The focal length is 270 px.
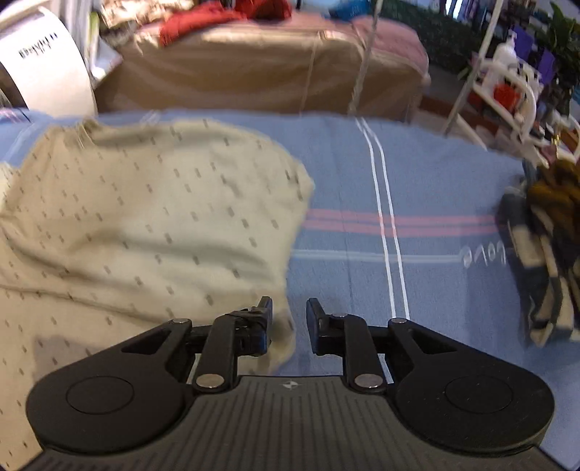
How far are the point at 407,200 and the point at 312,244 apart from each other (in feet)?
0.414

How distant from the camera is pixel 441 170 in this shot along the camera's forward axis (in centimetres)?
30.9

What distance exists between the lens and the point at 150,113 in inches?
13.52

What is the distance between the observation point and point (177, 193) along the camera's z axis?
0.243 metres

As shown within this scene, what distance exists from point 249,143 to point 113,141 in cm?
19.2

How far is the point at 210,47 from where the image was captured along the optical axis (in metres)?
0.782

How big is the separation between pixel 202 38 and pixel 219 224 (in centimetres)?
93.2

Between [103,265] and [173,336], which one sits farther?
[103,265]

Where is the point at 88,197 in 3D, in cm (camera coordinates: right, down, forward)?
(-22.9, -4.4, 23.9)

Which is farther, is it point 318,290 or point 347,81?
point 347,81

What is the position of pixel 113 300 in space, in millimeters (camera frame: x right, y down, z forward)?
(-144, 52, 179)

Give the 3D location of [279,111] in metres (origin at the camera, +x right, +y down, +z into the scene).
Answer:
(-0.048, -0.512, 1.024)

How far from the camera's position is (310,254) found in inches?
9.05

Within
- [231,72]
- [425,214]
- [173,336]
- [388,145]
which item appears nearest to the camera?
[173,336]

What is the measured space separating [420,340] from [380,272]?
0.153 meters

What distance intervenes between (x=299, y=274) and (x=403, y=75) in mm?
1045

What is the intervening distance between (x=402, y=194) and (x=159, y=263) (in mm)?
256

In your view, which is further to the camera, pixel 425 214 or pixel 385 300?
pixel 425 214

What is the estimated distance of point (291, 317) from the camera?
0.193 metres

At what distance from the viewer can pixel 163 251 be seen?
0.202m

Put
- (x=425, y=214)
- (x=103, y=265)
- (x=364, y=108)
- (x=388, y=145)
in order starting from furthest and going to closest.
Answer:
(x=364, y=108) → (x=388, y=145) → (x=425, y=214) → (x=103, y=265)

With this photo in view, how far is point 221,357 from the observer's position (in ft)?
0.214

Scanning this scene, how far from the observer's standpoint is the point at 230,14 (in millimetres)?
768
